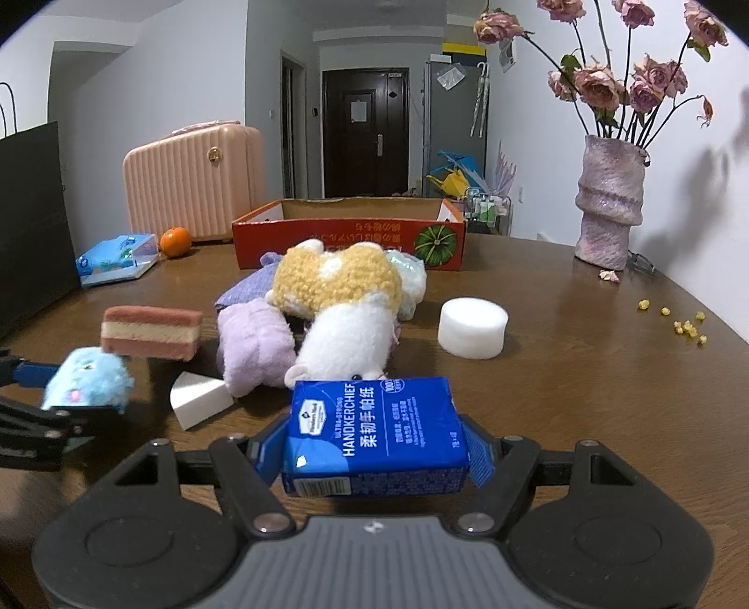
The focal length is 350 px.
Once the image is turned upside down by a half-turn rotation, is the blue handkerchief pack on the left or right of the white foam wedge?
left
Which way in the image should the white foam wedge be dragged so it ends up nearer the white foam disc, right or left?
right
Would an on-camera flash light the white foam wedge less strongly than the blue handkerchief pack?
yes
